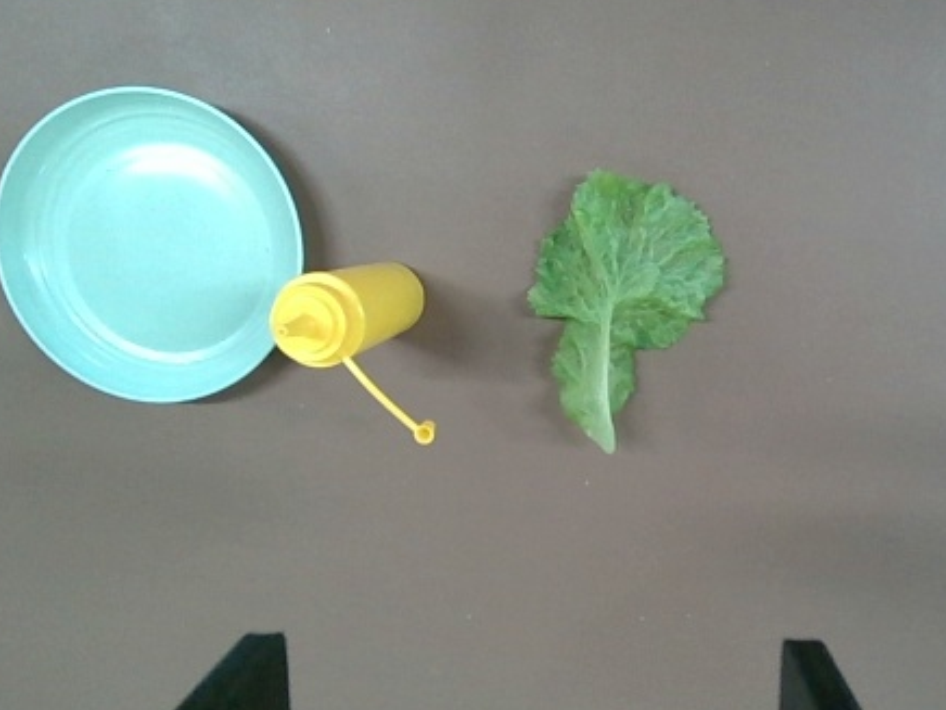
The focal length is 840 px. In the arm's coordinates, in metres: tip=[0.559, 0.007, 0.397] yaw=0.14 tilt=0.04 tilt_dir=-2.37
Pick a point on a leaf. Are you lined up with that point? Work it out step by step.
Leaf: pixel (628, 272)
Going straight down, the gripper lands at: (591, 368)
Offset right in the image: about 0.023 m
Offset up in the image: about 0.058 m
Image right, in the arm's axes = (cos(yaw), sin(yaw)) = (cos(0.14), sin(0.14)) = (0.990, 0.140)
Image up, in the arm's axes = (-sin(yaw), cos(yaw)) = (-0.140, 0.990)
Move = offset right * image right + offset up * image up = 0.023 * (0.990, 0.140) + 0.058 * (-0.140, 0.990) = (0.015, 0.061) m
New position = tip + move = (0.559, 0.007) + (0.015, 0.061) = (0.574, 0.068) m
Distance to move = sqrt(0.015^2 + 0.061^2) = 0.063 m
Lined up (within 0.02 m)? 0.063 >= 0.02, so no
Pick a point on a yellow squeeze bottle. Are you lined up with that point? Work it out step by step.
Yellow squeeze bottle: pixel (328, 315)
Going straight down, the gripper lands at: (591, 368)
Offset right in the image: about -0.123 m
Offset up in the image: about 0.045 m
Image right, in the arm's axes = (cos(yaw), sin(yaw)) = (cos(0.14), sin(0.14)) = (0.990, 0.140)
Image up, in the arm's axes = (-sin(yaw), cos(yaw)) = (-0.140, 0.990)
Move = offset right * image right + offset up * image up = -0.123 * (0.990, 0.140) + 0.045 * (-0.140, 0.990) = (-0.128, 0.027) m
New position = tip + move = (0.559, 0.007) + (-0.128, 0.027) = (0.431, 0.034) m
Distance to move = sqrt((-0.128)^2 + 0.027^2) = 0.131 m
Lined up (within 0.02 m)? 0.131 >= 0.02, so no
